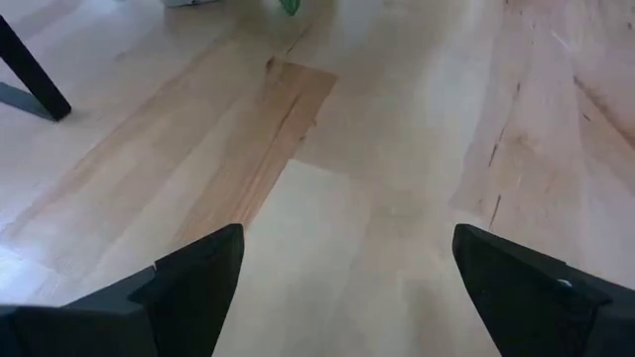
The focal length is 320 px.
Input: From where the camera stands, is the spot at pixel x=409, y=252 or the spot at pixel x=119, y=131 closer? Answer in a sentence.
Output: The spot at pixel x=409, y=252 is nearer.
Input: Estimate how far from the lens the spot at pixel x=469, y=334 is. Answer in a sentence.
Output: It's 113 mm away.
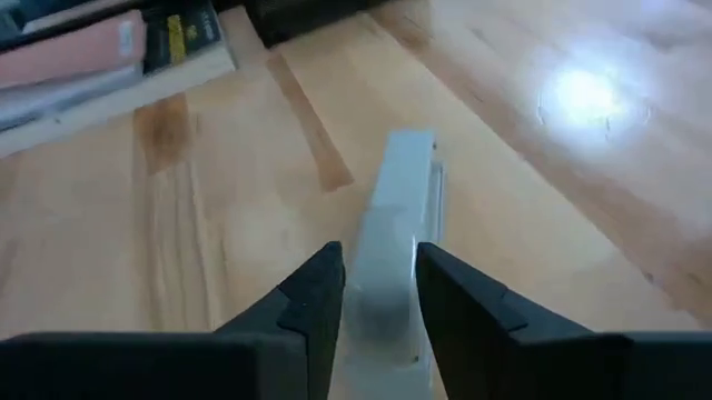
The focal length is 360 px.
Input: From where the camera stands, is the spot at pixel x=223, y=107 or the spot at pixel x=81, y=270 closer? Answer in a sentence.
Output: The spot at pixel x=81, y=270 is nearer.
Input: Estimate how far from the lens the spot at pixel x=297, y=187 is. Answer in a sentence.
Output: It's 224 mm away.
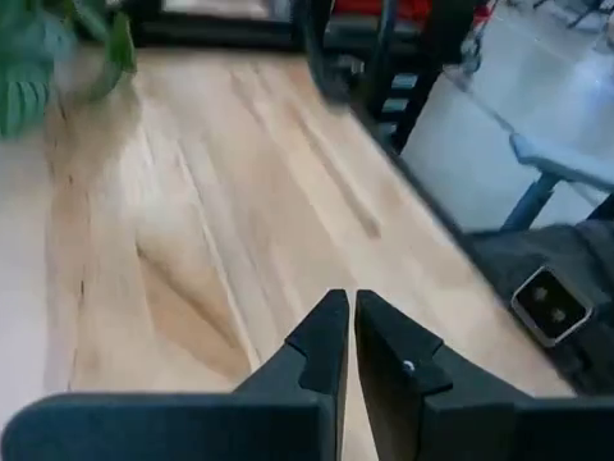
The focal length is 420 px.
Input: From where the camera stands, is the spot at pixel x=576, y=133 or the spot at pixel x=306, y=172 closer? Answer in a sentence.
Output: The spot at pixel x=306, y=172 is nearer.
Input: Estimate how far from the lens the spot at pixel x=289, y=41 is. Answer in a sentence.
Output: It's 527 mm away.
